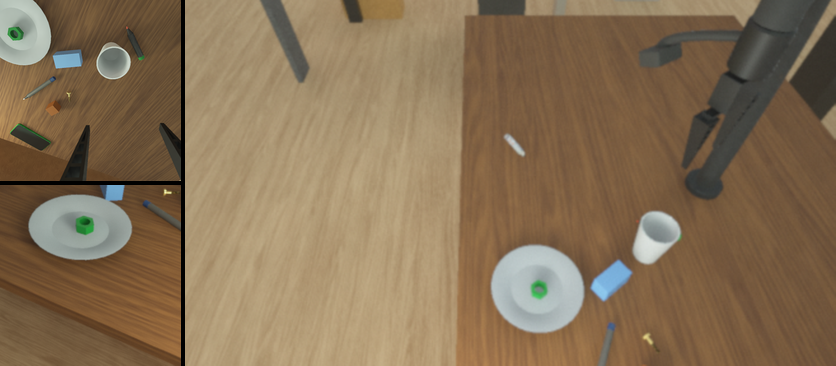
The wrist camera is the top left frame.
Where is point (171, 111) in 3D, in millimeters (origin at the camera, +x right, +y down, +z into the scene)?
(297, 77, 521)

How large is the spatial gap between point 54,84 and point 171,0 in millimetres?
404

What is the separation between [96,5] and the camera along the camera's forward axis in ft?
1.228

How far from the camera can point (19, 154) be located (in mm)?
673

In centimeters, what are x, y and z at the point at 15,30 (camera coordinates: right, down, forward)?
(-19.5, -15.6, 39.9)

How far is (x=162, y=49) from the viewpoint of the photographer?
1.362 ft

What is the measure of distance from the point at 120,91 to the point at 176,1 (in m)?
0.289

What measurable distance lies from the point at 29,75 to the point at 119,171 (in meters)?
0.605

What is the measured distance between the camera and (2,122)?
597 millimetres

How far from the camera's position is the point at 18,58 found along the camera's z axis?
1.463 ft

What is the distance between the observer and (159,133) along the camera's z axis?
578 mm

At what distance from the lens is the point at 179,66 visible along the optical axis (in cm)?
43.5

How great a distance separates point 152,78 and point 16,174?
637 mm

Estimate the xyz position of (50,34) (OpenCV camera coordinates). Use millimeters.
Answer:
(-107, -151, 401)

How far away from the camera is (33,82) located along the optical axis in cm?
49.7

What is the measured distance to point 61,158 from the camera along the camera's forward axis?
687 millimetres

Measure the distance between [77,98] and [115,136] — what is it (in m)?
0.232

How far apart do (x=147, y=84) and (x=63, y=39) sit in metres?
0.295
